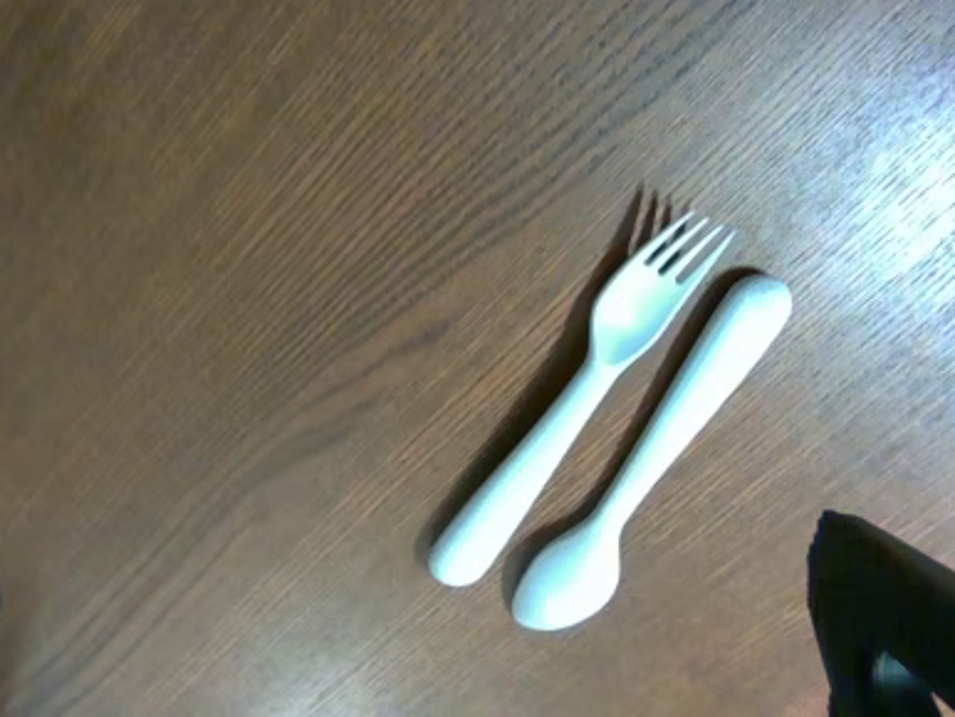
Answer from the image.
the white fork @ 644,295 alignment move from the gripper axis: Right by 8.2 cm and down by 4.2 cm
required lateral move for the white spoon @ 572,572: Right
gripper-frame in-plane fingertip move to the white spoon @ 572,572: Right by 6.9 cm and down by 15.0 cm
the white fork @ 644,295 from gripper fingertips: 18.2 cm
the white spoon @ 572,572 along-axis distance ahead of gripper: 14.7 cm
